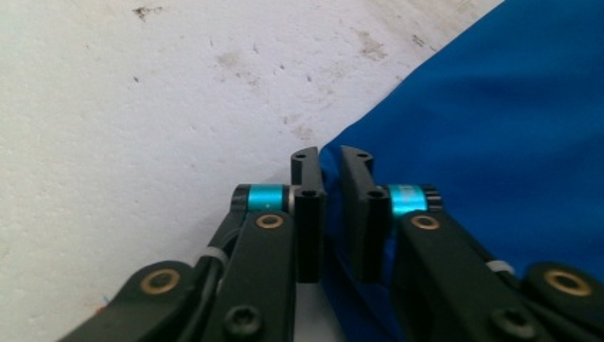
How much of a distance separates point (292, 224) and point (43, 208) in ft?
0.275

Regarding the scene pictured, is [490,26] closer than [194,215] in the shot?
No

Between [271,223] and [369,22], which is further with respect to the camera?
[369,22]

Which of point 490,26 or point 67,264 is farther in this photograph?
point 490,26

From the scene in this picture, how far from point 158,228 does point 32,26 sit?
0.113m

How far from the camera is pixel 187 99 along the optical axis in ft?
0.421

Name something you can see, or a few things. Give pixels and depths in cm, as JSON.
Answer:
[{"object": "cloth", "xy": [486, 128], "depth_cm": 13.6}]

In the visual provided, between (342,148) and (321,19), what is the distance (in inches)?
4.10

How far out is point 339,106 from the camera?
14.1cm

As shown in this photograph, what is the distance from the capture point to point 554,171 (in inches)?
4.90

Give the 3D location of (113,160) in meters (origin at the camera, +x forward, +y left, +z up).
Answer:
(0.109, 0.067, 0.003)

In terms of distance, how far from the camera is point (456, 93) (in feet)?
0.476

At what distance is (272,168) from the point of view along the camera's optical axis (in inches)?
4.69

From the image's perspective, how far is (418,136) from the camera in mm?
128

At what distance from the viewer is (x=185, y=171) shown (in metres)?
0.112

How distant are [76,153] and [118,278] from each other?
4.9 centimetres

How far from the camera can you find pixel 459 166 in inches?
4.74

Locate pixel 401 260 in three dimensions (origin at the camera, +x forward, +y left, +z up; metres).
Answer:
(0.073, -0.024, -0.021)
